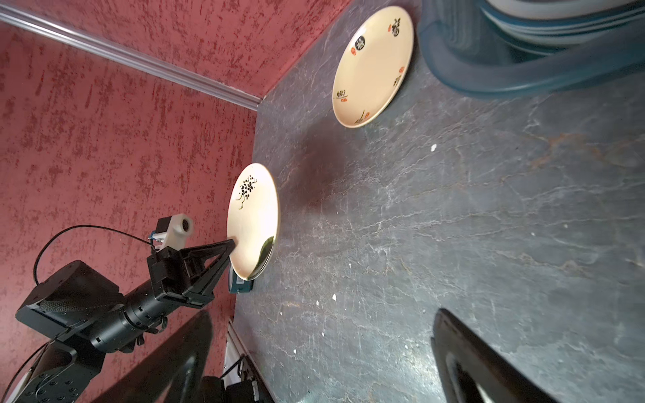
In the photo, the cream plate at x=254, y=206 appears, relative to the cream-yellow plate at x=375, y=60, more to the left.
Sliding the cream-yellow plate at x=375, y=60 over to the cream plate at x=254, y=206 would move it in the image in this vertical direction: down.
